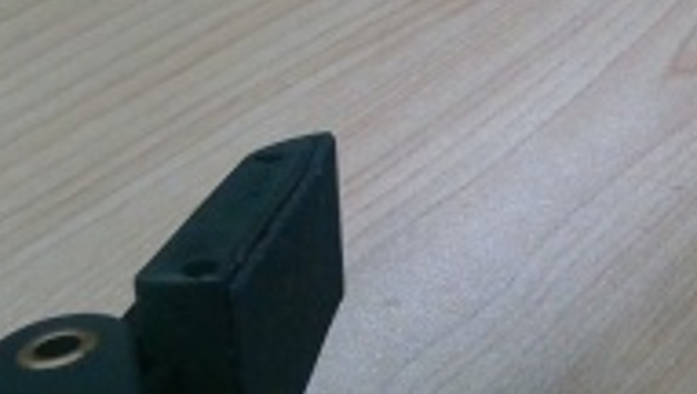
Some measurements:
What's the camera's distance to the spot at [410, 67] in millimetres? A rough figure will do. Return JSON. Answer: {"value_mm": 176}
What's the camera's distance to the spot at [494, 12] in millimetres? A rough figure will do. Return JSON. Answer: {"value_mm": 184}
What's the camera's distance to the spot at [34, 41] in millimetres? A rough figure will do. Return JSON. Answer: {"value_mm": 192}
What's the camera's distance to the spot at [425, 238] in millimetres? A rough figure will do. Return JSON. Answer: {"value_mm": 150}
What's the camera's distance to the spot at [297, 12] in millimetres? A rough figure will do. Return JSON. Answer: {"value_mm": 190}
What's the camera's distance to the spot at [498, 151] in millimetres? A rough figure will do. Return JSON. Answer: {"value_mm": 160}
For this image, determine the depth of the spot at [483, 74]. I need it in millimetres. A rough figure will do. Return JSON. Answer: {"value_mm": 173}
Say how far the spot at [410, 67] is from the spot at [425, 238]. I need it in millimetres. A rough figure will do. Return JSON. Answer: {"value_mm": 45}
